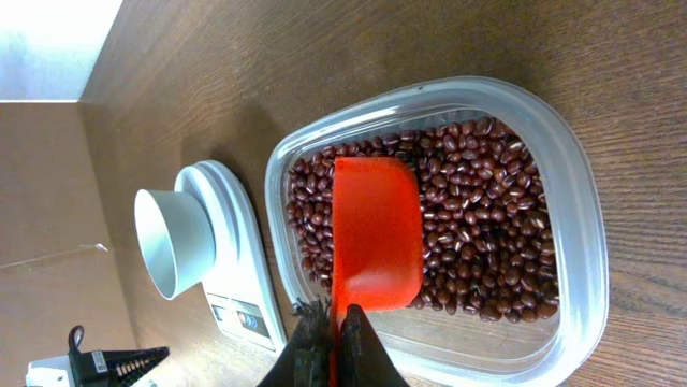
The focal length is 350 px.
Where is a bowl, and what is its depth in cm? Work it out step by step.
Position in the image: (172, 242)
Endpoints: (160, 191), (191, 285)
Size in pixels = sqrt((191 - 160)^2 + (285 - 191)^2) = 99 px
Physical size: about 10.0 cm
Distance from the camera = focal length * physical size / size in pixels = 350 * 10.0 / 99 = 35.4 cm
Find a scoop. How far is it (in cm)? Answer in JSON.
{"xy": [374, 232], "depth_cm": 11.6}
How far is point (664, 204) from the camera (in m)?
0.139
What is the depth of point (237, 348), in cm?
47.8
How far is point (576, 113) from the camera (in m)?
0.155
